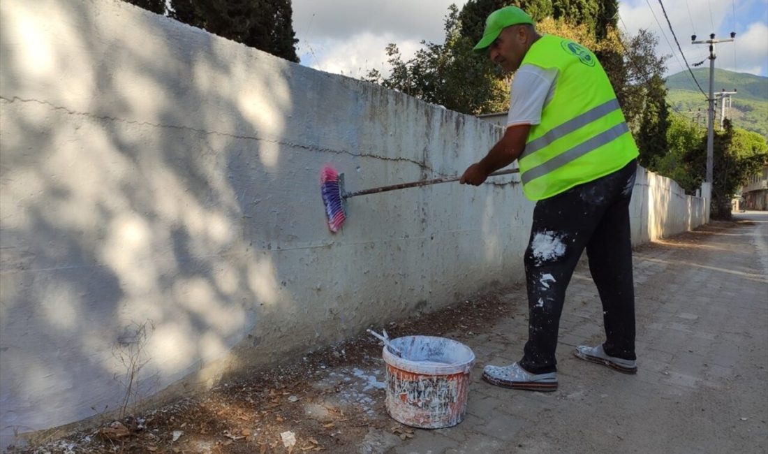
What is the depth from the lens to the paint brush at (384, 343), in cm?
248.2
